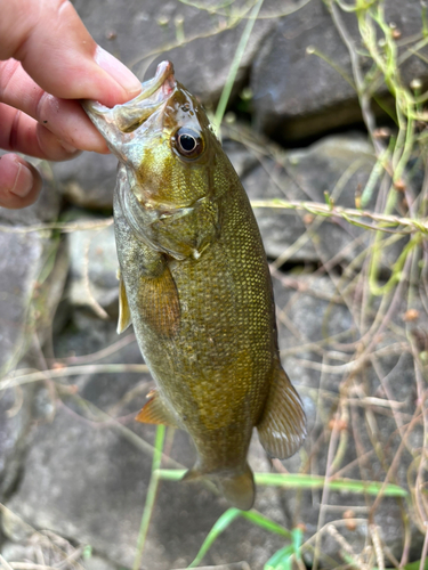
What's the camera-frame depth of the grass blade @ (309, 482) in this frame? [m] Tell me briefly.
The depth is 0.424 m.

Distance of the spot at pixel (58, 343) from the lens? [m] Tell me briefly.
That's 0.570 m.

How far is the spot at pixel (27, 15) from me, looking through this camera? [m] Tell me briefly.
I'd say 0.250 m.

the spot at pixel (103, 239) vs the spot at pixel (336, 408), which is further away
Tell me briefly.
The spot at pixel (103, 239) is the farther one.

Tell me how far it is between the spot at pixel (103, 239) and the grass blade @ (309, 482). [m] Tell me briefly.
Roughly 0.303 m.

